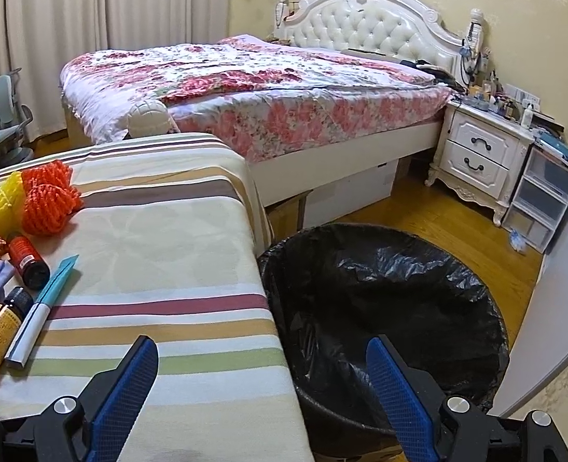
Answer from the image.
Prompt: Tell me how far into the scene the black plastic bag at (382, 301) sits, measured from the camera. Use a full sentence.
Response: The camera is separated from the black plastic bag at (382, 301) by 381mm.

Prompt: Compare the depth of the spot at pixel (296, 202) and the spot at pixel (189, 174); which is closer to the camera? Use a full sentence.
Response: Looking at the spot at pixel (296, 202) and the spot at pixel (189, 174), the camera sits closer to the spot at pixel (189, 174).

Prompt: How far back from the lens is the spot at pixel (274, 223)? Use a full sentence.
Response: The spot at pixel (274, 223) lies at roughly 1139mm from the camera.

